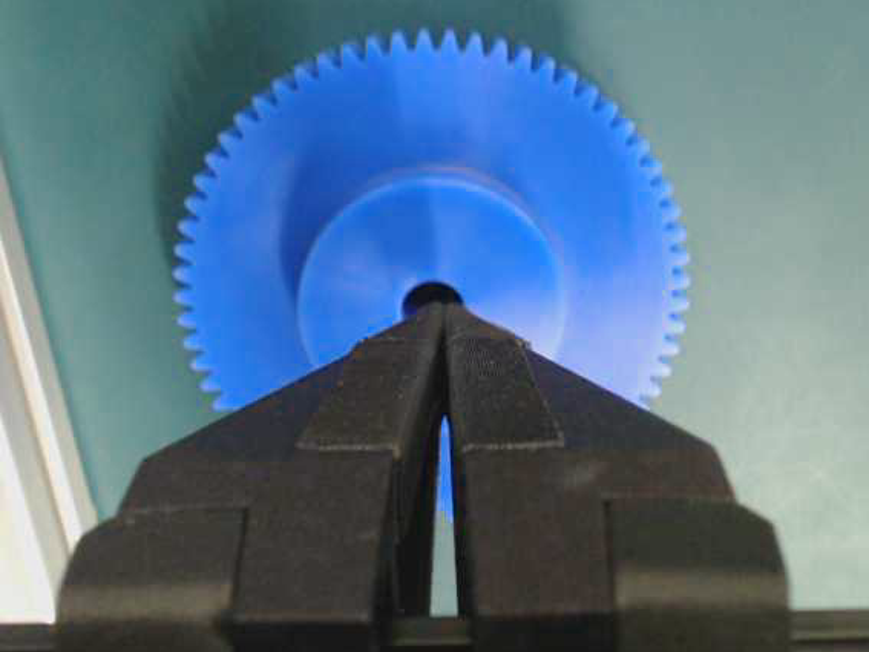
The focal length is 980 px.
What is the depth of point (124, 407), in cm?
21.8
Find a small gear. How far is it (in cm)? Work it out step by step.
Pixel: (431, 229)
Edge pixels: (181, 221), (676, 217)
Size in the image = √((676 − 181)² + (221 − 217)²) = 495 px
Physical size ≈ 9.8 cm
Depth = focal length × physical size / size in the image = 980 × 9.8 / 495 = 19.4 cm
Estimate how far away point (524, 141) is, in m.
0.187
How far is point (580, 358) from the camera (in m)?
0.199
